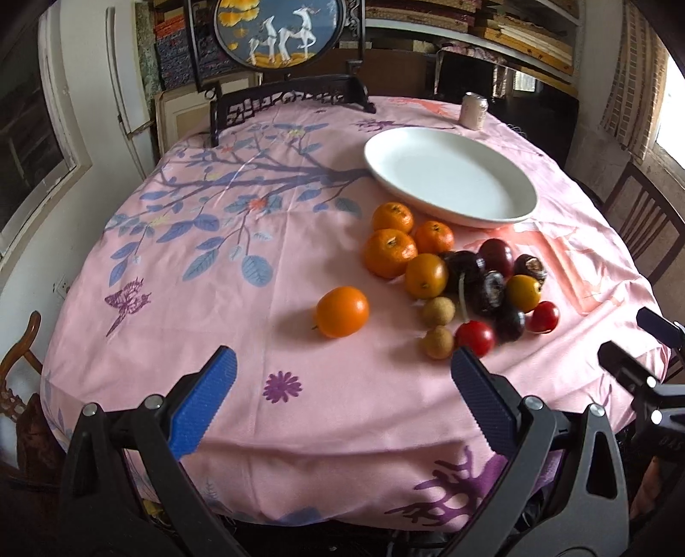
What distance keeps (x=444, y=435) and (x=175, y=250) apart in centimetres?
30.6

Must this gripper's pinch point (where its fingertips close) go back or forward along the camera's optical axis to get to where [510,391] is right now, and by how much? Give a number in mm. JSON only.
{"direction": "back", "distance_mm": 62}

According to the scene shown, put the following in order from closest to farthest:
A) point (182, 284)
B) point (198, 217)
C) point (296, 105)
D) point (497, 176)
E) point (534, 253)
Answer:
1. point (182, 284)
2. point (534, 253)
3. point (198, 217)
4. point (497, 176)
5. point (296, 105)

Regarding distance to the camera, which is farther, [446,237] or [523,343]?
[446,237]

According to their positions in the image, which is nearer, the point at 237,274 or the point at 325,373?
the point at 325,373

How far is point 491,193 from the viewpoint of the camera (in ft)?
1.058

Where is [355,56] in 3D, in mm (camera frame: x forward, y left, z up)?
(942, -64, 1024)

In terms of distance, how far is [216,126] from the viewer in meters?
0.449

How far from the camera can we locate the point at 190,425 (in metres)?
0.064

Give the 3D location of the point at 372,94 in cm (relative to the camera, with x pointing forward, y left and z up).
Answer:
(106.6, -14.6, 85.9)

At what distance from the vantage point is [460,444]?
0.384 ft

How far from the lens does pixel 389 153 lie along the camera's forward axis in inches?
14.34

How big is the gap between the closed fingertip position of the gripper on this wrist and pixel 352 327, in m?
0.052

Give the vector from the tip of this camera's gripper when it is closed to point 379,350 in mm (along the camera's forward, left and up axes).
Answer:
(57, -27, -23)

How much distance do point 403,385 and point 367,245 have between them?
0.397 feet

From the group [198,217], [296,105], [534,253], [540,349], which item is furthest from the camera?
[296,105]

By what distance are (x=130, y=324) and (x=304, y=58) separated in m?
0.613

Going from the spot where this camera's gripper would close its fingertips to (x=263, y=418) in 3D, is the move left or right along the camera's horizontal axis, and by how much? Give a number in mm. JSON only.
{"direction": "left", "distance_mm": 52}

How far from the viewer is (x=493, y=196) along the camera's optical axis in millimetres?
316

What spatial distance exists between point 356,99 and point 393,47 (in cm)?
85.7

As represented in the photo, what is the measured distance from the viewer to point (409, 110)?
0.582 metres

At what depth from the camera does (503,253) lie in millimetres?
212

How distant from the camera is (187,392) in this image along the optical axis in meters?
0.071

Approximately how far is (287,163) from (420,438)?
379mm

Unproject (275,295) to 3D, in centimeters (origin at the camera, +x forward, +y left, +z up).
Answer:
(21.9, 5.7, -2.0)

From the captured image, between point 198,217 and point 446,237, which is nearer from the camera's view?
point 446,237

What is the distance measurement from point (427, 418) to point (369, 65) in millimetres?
1357
